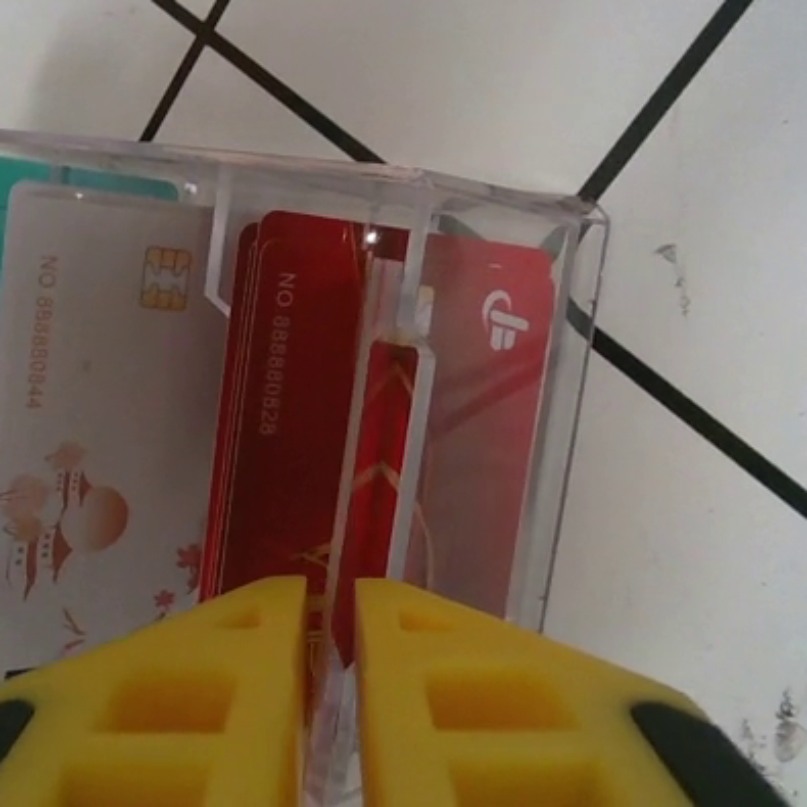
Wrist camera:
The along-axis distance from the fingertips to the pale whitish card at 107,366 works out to 5.4 cm.
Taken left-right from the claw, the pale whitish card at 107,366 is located 3.9 cm to the left.
